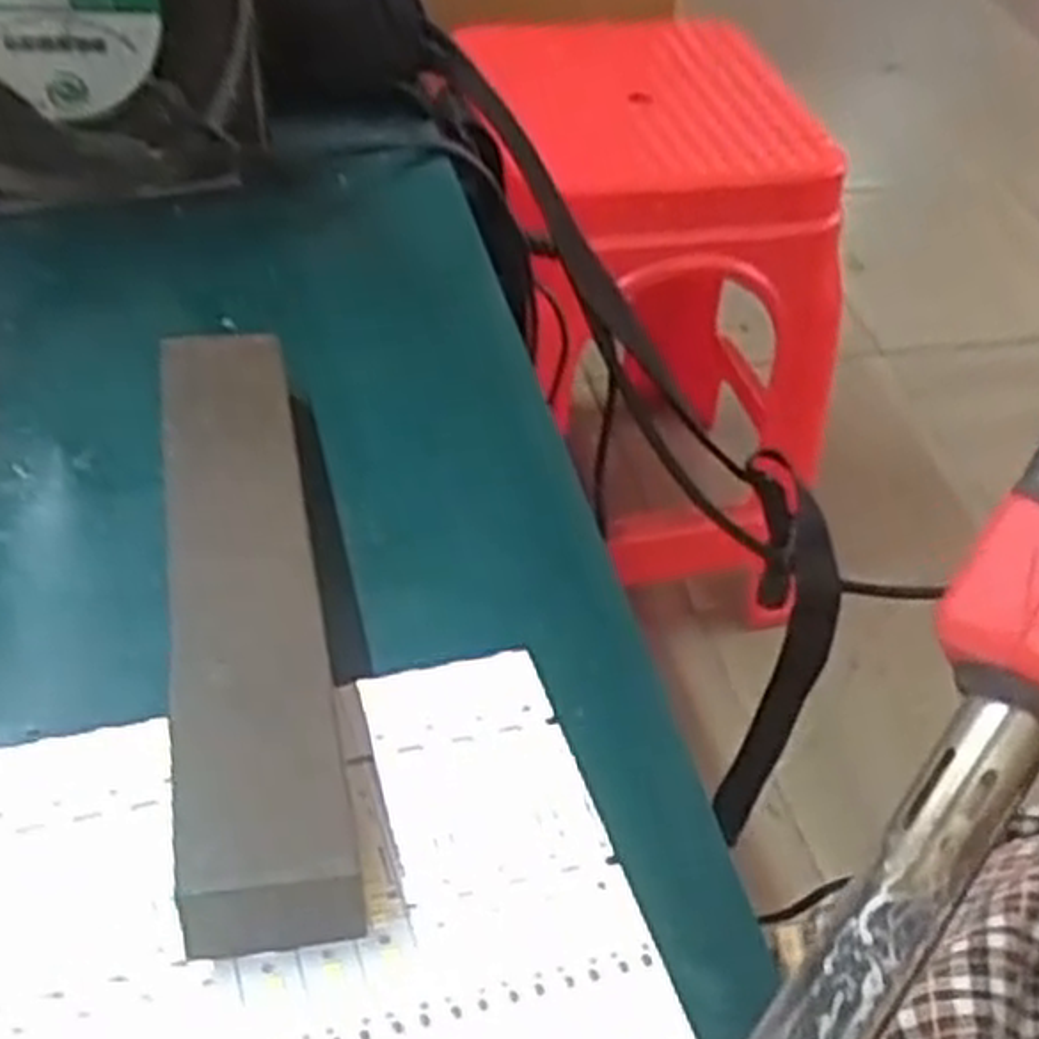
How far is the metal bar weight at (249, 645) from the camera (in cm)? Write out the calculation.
Edges: (217, 333), (282, 950)
Real size ≈ 13.8 cm
Size in the image = √((282 - 217)² + (950 - 333)²) = 620 px
Focal length ≈ 1300 px
Depth = focal length × real size / size in the image = 1300 × 13.8 / 620 = 28.9 cm
